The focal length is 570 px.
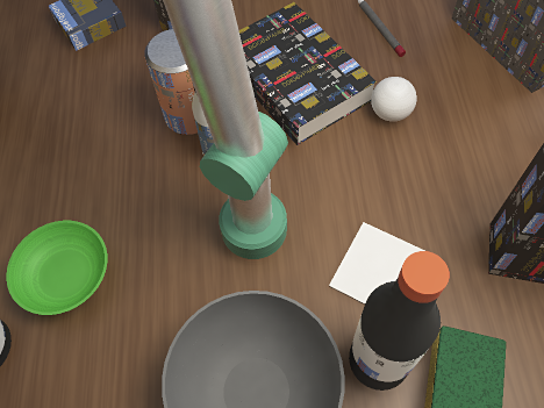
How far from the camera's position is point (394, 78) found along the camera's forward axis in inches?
26.99

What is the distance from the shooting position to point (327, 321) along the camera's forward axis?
59.8cm

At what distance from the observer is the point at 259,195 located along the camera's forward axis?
54.4 cm

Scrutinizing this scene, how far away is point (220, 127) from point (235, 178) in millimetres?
55

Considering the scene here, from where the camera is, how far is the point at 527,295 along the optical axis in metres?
0.605

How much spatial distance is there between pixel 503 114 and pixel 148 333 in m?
0.499

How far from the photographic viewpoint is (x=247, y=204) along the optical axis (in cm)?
55.2

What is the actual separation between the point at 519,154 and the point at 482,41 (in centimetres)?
17.4

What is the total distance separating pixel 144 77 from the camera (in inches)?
30.22

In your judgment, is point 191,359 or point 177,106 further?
point 177,106

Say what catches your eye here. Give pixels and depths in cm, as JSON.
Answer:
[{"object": "ball", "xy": [393, 99], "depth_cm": 67.5}, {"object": "box", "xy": [87, 15], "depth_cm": 78.9}, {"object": "sponge", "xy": [465, 386], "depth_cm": 52.5}, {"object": "bottle", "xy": [399, 322], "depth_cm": 42.0}]

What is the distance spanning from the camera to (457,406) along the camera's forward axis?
20.35 inches

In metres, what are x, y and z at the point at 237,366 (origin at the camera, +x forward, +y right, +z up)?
(0.574, -0.035, -0.163)

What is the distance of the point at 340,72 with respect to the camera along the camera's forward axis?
2.339 ft

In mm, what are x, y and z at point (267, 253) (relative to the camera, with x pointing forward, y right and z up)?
(626, -5, -55)

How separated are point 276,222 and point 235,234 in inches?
1.79
